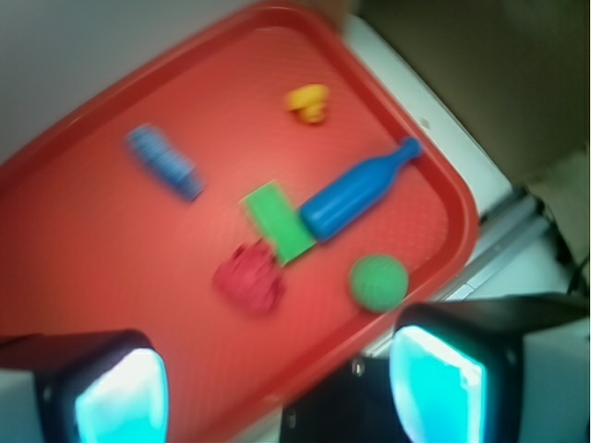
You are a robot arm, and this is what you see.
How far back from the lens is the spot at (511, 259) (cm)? ~23.9 cm
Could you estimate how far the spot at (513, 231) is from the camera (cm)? ~24.4 cm
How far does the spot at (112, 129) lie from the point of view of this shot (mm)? ~281 mm
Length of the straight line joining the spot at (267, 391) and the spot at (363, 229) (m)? ~0.148 m
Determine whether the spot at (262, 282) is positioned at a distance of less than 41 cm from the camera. yes
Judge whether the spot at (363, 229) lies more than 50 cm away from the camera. no
